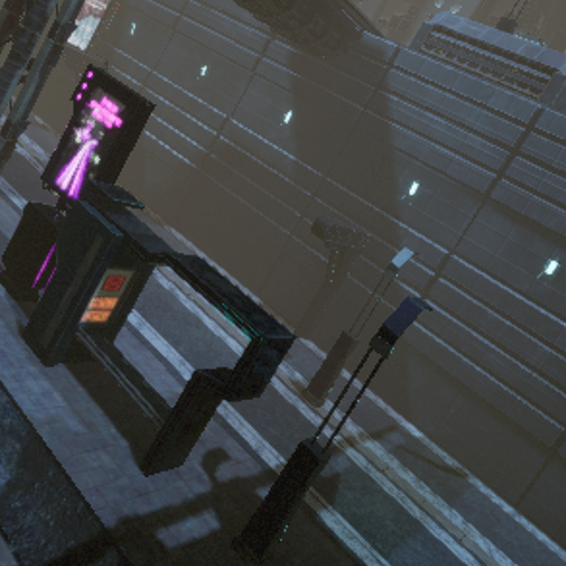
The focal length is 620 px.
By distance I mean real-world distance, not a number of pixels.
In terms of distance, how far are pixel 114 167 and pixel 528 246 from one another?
14.4 meters

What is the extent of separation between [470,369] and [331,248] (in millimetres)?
6257

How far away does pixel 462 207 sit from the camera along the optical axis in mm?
22852

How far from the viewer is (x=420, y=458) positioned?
21078mm

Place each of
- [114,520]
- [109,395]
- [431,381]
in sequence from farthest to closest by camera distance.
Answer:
1. [431,381]
2. [109,395]
3. [114,520]

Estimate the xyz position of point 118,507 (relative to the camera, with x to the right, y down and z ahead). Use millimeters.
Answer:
(-2941, 3855, 11430)

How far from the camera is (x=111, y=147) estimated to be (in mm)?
14252

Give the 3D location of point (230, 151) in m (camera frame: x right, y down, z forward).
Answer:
(-2.45, -6.16, 27.80)

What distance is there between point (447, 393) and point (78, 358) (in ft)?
44.6

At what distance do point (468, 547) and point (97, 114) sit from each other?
14.6 meters

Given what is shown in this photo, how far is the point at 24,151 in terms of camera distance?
2718 centimetres

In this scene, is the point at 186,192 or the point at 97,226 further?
the point at 186,192

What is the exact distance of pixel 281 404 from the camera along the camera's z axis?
1882 centimetres

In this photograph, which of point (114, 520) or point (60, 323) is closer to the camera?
point (114, 520)

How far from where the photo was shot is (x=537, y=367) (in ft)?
70.0

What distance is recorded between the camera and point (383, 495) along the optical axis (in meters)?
17.5

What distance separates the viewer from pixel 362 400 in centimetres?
2280

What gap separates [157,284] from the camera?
2174 cm

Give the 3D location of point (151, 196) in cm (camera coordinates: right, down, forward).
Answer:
(-665, -448, 3035)

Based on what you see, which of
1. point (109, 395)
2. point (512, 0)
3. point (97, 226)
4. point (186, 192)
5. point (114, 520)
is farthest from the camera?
point (512, 0)

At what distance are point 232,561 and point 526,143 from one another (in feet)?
54.7

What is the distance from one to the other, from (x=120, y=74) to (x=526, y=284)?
2264 centimetres
